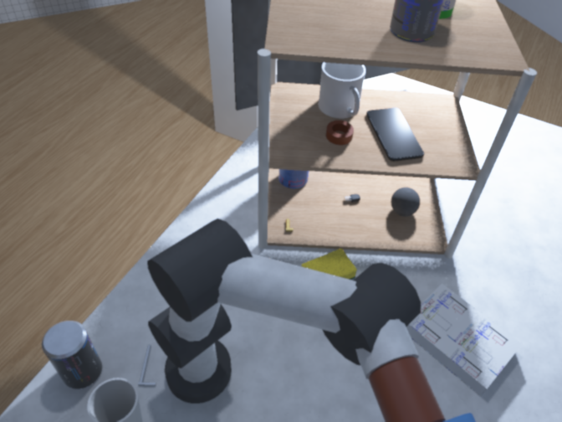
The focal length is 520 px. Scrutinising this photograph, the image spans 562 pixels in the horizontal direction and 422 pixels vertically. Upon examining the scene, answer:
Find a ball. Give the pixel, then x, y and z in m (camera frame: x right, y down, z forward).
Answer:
[405, 202], at (0.276, -0.019, 1.133)

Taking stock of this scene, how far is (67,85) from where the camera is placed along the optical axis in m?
2.696

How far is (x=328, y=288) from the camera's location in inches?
23.52

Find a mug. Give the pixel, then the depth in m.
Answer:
[340,91], 0.999 m

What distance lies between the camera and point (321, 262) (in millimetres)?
1061

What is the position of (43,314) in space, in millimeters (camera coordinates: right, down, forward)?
(-807, 353, 1822)

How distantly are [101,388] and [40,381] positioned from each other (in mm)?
183

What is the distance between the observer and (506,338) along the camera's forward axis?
37.32 inches

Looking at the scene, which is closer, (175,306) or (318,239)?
(175,306)

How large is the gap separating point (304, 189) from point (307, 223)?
0.351ft

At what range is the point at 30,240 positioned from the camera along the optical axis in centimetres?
203.2

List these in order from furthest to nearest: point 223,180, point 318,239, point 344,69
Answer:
point 223,180, point 318,239, point 344,69

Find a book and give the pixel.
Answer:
(462, 339)

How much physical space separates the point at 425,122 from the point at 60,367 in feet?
2.629

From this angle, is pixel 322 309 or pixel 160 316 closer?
pixel 322 309

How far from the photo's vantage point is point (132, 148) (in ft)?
7.868

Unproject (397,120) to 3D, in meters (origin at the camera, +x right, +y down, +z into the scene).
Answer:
(0.237, -0.184, 1.037)

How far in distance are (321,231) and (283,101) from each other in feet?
0.958

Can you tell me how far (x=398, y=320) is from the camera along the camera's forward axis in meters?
0.592

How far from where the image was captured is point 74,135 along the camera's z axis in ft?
8.023
